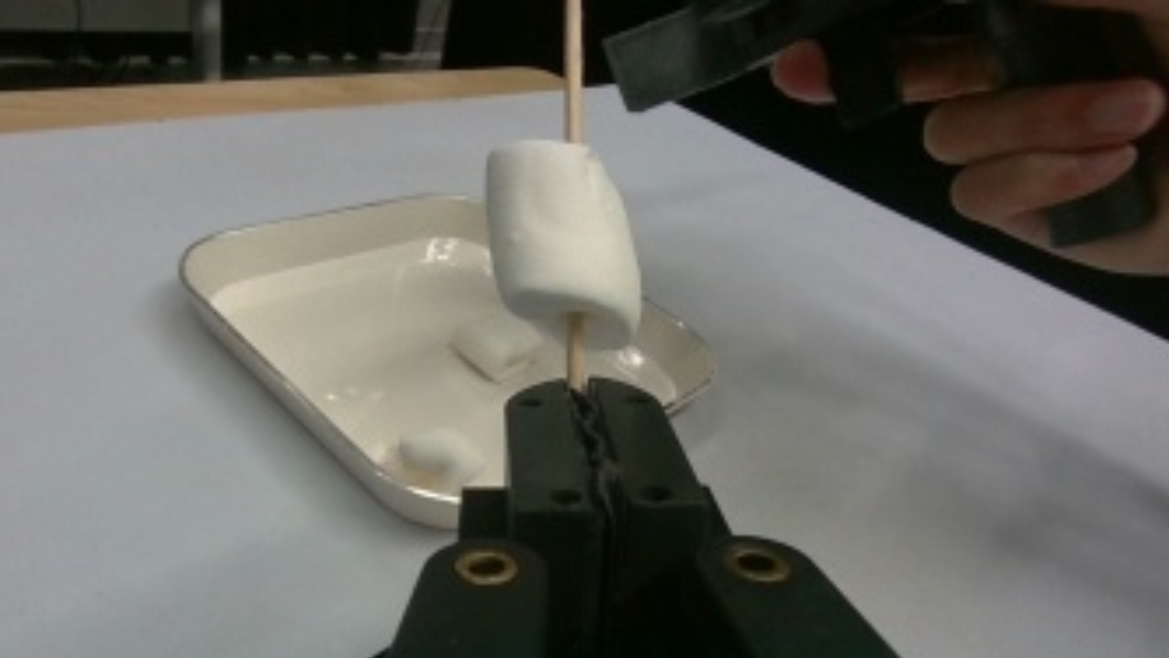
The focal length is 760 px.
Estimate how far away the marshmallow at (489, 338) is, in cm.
29.2
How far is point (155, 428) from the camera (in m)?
0.215
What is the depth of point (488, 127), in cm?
46.9
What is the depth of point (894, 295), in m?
0.418
